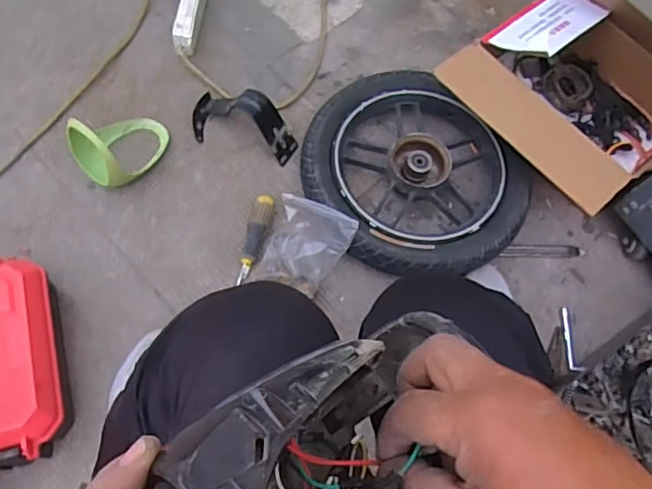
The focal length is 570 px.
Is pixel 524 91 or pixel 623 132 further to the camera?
pixel 623 132

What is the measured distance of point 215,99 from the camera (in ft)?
3.228

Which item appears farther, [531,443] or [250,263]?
[250,263]

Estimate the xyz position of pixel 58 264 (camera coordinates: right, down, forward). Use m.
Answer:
(-0.413, 0.031, 0.867)

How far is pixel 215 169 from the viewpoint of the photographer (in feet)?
3.077

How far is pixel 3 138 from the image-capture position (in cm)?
93.4

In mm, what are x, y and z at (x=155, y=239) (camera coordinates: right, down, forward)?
(-270, -9, 890)

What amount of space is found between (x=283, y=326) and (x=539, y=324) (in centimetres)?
62.8

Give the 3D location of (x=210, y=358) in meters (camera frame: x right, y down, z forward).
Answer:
(-0.081, 0.080, 0.397)

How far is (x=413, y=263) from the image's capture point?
837 millimetres

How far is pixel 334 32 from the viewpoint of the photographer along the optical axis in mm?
1079

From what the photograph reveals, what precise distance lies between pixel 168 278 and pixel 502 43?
0.640 metres

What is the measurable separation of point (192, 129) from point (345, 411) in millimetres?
714

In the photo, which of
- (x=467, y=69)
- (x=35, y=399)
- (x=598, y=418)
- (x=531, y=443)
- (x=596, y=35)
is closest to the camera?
(x=531, y=443)

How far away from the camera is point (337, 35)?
1078mm

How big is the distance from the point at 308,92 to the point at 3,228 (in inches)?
21.75

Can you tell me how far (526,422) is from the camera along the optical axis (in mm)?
237

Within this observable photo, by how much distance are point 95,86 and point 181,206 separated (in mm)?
289

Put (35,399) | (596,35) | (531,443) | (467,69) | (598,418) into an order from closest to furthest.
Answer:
(531,443), (35,399), (598,418), (467,69), (596,35)

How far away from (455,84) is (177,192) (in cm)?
46.5

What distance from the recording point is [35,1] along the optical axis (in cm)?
104.9

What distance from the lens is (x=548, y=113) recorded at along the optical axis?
87.2 cm

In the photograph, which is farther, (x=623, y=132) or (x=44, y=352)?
(x=623, y=132)
